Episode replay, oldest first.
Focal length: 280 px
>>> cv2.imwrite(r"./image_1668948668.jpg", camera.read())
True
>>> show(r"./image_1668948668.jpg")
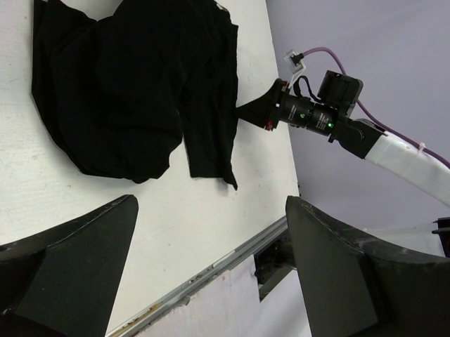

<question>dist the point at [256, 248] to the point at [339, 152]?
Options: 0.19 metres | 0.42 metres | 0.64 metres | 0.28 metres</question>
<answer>0.42 metres</answer>
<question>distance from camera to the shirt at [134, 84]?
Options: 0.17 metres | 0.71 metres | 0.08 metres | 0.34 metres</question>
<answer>0.34 metres</answer>
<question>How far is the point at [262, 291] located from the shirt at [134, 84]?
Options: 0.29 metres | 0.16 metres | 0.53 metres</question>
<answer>0.53 metres</answer>
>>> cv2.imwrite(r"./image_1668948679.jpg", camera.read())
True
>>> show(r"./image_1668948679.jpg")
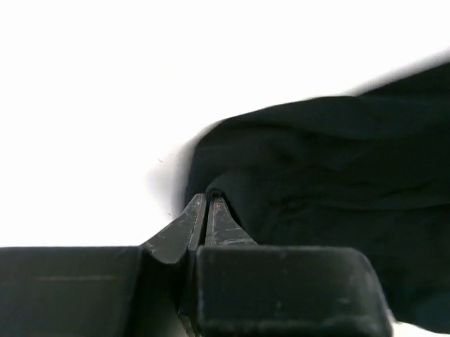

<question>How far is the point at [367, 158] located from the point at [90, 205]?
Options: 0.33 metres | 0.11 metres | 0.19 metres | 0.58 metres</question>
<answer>0.33 metres</answer>
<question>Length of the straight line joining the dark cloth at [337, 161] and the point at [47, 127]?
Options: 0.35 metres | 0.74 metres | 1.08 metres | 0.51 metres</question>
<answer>0.35 metres</answer>
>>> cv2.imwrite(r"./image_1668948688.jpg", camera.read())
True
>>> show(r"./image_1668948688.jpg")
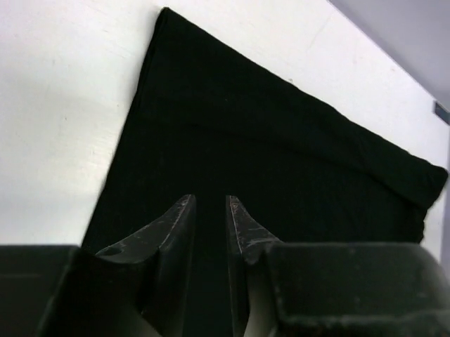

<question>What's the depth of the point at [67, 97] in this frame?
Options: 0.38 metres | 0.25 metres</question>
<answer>0.25 metres</answer>
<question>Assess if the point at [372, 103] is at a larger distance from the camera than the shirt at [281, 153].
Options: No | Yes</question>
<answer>Yes</answer>
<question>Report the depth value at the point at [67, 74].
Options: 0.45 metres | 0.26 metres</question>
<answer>0.26 metres</answer>
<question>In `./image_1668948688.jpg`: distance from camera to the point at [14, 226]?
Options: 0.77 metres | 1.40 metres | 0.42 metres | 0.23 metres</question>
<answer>0.23 metres</answer>
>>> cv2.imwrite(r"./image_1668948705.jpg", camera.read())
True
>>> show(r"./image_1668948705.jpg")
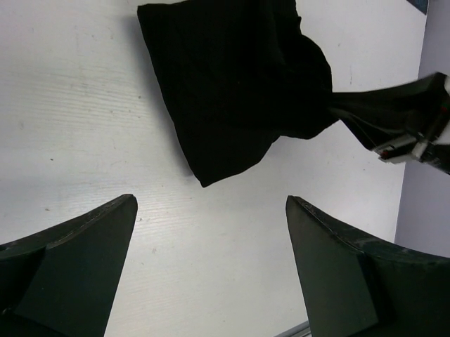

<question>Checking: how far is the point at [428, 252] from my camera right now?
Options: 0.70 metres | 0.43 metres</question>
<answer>0.70 metres</answer>
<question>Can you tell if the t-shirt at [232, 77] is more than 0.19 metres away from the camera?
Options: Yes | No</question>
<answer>Yes</answer>
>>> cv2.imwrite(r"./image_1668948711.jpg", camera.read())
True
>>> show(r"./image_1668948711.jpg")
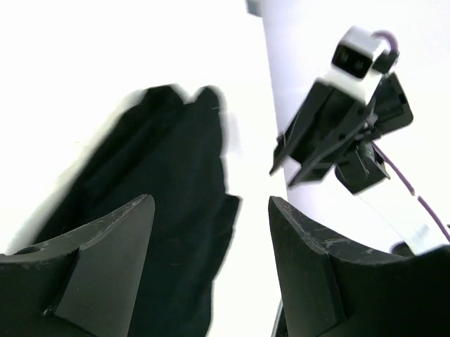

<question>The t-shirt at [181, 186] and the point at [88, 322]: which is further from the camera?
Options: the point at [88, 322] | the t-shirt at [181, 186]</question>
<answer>the t-shirt at [181, 186]</answer>
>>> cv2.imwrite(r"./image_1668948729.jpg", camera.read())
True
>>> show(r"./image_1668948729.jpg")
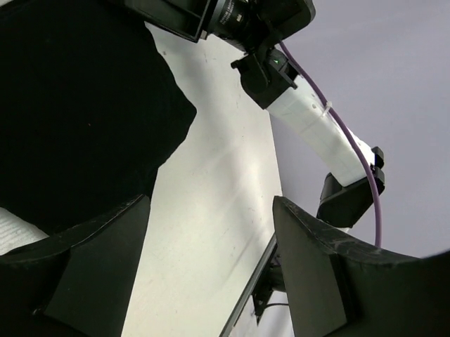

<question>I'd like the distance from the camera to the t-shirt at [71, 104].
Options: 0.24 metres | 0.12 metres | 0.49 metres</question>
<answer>0.24 metres</answer>
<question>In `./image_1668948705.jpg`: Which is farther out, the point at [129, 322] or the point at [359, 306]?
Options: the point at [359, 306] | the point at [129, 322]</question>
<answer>the point at [129, 322]</answer>
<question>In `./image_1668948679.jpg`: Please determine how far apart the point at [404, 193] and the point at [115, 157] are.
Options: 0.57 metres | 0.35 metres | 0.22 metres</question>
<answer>0.35 metres</answer>
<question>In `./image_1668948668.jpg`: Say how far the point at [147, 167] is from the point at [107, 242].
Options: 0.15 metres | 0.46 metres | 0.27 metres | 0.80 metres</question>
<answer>0.27 metres</answer>
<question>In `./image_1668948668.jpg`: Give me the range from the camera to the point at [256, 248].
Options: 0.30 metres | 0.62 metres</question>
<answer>0.62 metres</answer>
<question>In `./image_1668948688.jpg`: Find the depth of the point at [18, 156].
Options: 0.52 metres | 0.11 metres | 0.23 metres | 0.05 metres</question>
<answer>0.23 metres</answer>
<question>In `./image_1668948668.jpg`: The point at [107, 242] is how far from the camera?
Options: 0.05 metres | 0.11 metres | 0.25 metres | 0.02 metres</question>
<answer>0.11 metres</answer>
